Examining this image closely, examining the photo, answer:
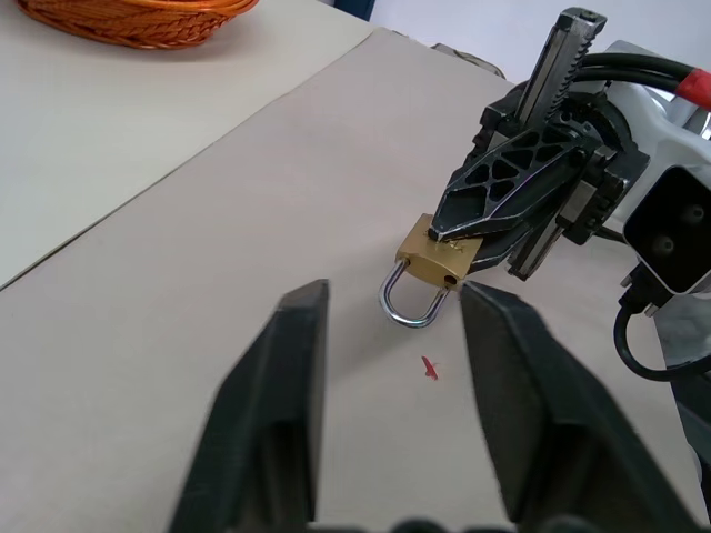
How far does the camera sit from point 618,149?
0.532 feet

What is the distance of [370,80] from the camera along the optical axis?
51.8 centimetres

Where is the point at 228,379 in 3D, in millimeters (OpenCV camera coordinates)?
(-21, 18, 71)

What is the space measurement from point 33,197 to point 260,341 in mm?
251

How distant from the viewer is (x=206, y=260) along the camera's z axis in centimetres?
25.4

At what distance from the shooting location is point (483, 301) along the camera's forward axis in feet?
0.287

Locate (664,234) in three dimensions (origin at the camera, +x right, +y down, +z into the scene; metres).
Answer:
(0.122, -0.013, 0.171)

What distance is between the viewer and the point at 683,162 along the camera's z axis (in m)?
0.167

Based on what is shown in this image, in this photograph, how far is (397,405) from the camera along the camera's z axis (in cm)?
22.1

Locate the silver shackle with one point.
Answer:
(409, 307)

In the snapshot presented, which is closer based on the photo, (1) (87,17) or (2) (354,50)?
(1) (87,17)

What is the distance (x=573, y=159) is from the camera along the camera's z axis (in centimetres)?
15.7

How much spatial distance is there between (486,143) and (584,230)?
0.173 ft

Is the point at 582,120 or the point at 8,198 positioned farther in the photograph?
the point at 8,198

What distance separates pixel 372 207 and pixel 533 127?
0.599ft

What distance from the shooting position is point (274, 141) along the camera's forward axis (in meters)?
0.367

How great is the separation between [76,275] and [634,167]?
0.844ft

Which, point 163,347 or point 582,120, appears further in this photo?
point 163,347
